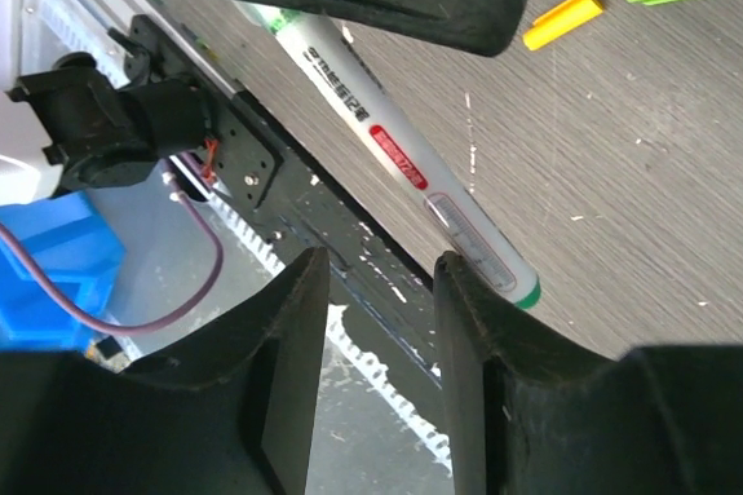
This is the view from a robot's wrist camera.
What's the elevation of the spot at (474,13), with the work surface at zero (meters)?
approx. 0.213 m
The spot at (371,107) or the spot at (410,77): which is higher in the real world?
the spot at (371,107)
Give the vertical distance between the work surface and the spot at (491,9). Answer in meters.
approx. 0.211 m
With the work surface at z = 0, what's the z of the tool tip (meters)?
approx. 0.197 m
